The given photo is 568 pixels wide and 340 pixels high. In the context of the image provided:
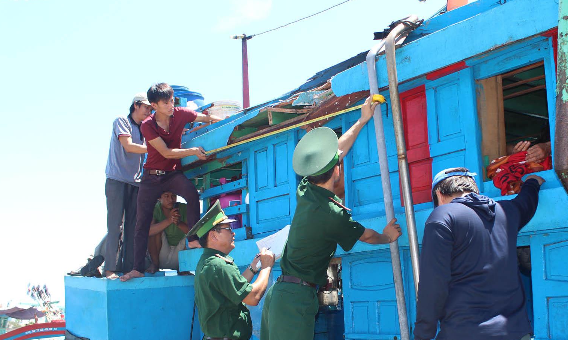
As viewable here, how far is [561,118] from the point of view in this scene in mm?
3394

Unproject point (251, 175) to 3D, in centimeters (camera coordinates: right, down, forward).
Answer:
(-40, 7, 693)

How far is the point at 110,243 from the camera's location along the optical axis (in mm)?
7338

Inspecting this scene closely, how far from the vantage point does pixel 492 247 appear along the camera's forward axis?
9.96ft

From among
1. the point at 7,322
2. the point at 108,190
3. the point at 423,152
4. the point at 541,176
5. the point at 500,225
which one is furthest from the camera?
the point at 7,322

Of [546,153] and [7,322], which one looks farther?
[7,322]

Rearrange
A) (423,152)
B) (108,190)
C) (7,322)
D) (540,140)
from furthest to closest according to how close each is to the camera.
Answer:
(7,322), (108,190), (540,140), (423,152)

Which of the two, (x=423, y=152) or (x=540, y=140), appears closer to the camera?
(x=423, y=152)

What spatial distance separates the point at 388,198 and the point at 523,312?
1601 millimetres

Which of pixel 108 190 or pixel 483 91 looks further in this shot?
pixel 108 190

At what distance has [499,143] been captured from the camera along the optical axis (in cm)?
456

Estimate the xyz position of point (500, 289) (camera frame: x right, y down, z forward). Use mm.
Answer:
(1133, 626, 2972)

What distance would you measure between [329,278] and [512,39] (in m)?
4.57

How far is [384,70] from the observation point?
4.89 meters

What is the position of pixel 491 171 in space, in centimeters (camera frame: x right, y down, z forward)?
(158, 1, 431)

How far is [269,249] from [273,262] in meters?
0.70

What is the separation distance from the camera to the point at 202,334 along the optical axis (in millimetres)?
7502

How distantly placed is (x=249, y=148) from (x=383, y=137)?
2788 millimetres

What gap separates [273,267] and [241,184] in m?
1.14

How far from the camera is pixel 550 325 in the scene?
12.7ft

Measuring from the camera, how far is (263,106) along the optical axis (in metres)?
6.80

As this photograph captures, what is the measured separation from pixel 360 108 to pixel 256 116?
5.14 feet

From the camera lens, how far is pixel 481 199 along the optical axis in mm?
3124
